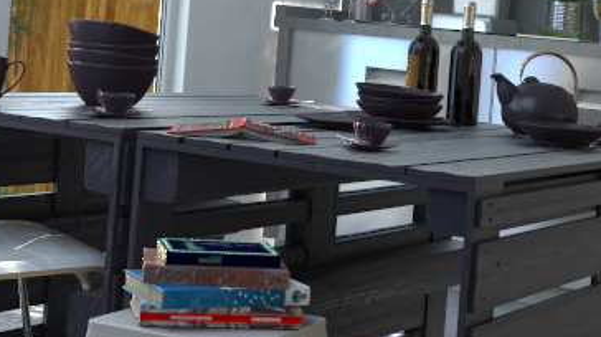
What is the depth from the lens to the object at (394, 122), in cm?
378.9
